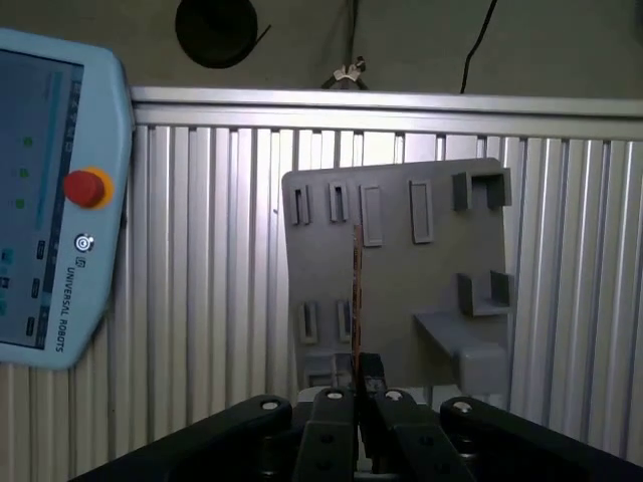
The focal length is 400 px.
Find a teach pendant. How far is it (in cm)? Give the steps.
Position in the image: (44, 200)
Opposite edges: (66, 41), (66, 368)
Size in the image = 368 - 41 = 327 px
Actual size ≈ 29.1 cm
Depth = focal length * actual size / size in the image = 400 * 29.1 / 327 = 35.6 cm
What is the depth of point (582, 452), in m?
0.088
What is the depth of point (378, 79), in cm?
117.9
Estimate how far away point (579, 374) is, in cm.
39.0
